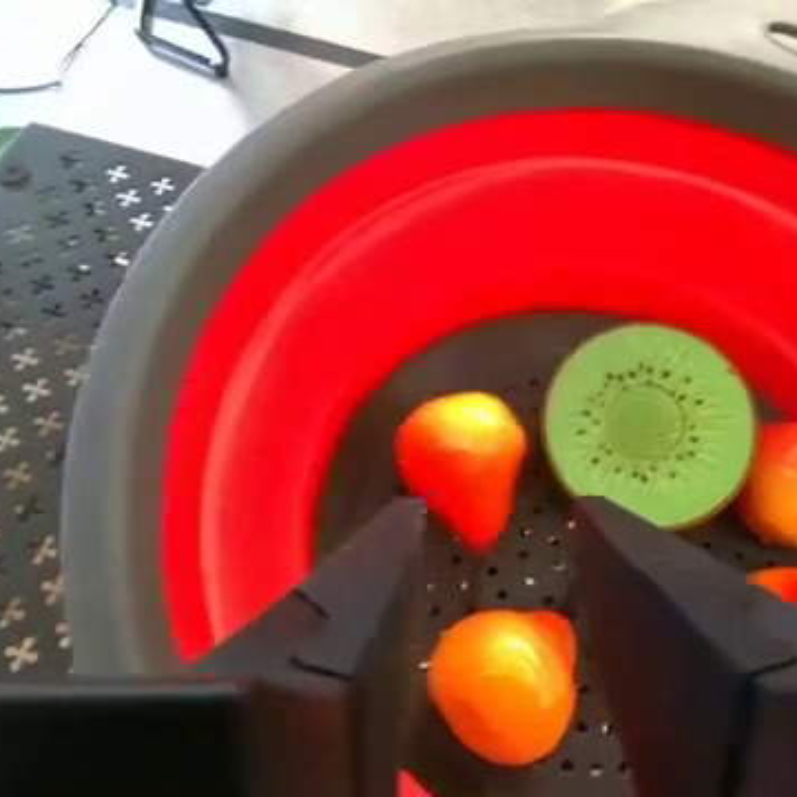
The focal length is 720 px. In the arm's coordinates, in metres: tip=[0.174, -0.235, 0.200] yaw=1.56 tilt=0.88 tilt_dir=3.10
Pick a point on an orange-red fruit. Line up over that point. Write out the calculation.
Orange-red fruit: at (793, 499)
Spot straight below the gripper: (476, 616)
Offset right in the image ≈ 0.071 m
Offset up in the image ≈ 0.022 m
Image right, in the arm's axes = (cos(yaw), sin(yaw)) = (cos(1.56), sin(1.56)) = (0.011, 1.000)
Image up, in the arm's axes = (-sin(yaw), cos(yaw)) = (-1.000, 0.011)
Move = offset right × image right + offset up × image up = 0.071 × (0.011, 1.000) + 0.022 × (-1.000, 0.011) = (-0.021, 0.071) m
Target = tip + move = (0.174, -0.235) + (-0.021, 0.071) = (0.153, -0.164) m
Length of the move = √((-0.021)² + 0.071²) = 0.074 m
Lined up before the move (within 0.02 m)? 0.074 ≥ 0.02, so no
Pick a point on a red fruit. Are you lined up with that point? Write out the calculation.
Red fruit: at (459, 443)
Spot straight below the gripper: (476, 616)
Offset right in the image ≈ -0.005 m
Offset up in the image ≈ 0.030 m
Image right, in the arm's axes = (cos(yaw), sin(yaw)) = (cos(1.56), sin(1.56)) = (0.011, 1.000)
Image up, in the arm's axes = (-sin(yaw), cos(yaw)) = (-1.000, 0.011)
Move = offset right × image right + offset up × image up = -0.005 × (0.011, 1.000) + 0.030 × (-1.000, 0.011) = (-0.030, -0.005) m
Target = tip + move = (0.174, -0.235) + (-0.030, -0.005) = (0.144, -0.240) m
Length of the move = √((-0.030)² + (-0.005)²) = 0.030 m
Lined up (within 0.02 m)? 0.030 ≥ 0.02, so no
